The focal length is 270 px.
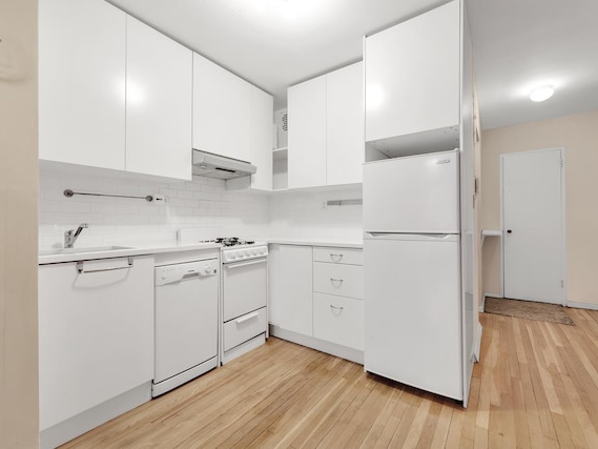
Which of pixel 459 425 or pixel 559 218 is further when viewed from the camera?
pixel 559 218

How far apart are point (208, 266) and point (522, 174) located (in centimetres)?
432

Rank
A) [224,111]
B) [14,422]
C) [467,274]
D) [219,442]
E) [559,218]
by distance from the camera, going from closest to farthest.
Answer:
[14,422] < [219,442] < [467,274] < [224,111] < [559,218]

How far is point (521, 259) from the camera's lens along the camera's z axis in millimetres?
3769

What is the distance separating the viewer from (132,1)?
1.76 m

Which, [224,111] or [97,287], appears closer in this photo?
[97,287]

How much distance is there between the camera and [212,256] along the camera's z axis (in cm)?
213

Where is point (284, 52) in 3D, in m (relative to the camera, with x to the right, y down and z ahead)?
(-0.12, -1.43, 2.27)

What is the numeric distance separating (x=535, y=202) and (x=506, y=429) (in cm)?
343

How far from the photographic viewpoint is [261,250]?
2502 mm

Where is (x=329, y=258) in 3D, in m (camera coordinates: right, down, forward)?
(0.26, 0.28, 2.28)

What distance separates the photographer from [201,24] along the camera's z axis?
1969mm

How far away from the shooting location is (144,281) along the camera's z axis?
1.72 meters

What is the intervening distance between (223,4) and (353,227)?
2.03m

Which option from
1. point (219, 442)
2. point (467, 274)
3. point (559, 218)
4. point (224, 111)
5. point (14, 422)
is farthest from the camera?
point (559, 218)

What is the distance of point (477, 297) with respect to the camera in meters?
2.90

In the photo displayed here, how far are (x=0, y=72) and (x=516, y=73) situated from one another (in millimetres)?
3571

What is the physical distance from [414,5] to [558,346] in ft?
9.96

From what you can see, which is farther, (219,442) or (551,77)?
(551,77)

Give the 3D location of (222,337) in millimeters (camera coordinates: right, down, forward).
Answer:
(-599, 885, 2160)

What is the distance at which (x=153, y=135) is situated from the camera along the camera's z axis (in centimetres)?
199

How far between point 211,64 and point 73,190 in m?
1.45

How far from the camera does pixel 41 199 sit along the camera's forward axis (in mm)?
1725
